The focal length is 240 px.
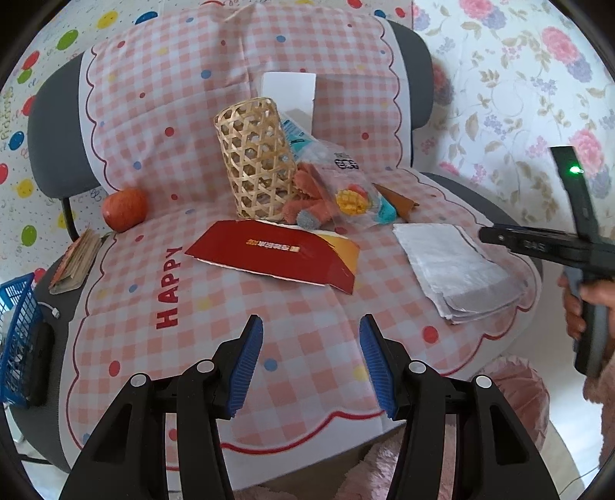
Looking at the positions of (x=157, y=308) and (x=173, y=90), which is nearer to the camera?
(x=157, y=308)

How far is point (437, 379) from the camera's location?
6.5cm

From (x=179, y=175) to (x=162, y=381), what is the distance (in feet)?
1.114

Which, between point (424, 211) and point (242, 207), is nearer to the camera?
point (242, 207)

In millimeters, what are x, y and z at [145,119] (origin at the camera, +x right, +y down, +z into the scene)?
(-236, -205, 234)

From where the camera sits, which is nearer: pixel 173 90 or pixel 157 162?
pixel 173 90

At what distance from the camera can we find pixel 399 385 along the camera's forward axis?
0.068 m

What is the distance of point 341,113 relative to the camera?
0.349 metres

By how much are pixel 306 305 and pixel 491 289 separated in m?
0.201

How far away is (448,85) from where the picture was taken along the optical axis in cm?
44.0

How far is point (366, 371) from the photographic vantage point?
149 mm

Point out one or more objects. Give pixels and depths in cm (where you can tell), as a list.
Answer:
- brown scrap (398, 200): 29.9 cm
- white bag (457, 269): 22.1 cm
- woven basket (255, 162): 21.7 cm
- red envelope (273, 255): 21.1 cm
- clear snack wrapper (346, 192)
- checked cloth (307, 323): 16.6 cm

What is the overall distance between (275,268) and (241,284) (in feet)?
0.103

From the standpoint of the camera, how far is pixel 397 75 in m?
0.325

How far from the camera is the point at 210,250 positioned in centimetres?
21.7

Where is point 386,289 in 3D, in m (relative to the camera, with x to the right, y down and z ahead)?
(0.067, 0.024, 0.197)

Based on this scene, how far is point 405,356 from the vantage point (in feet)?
0.271

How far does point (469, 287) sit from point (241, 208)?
0.263 metres
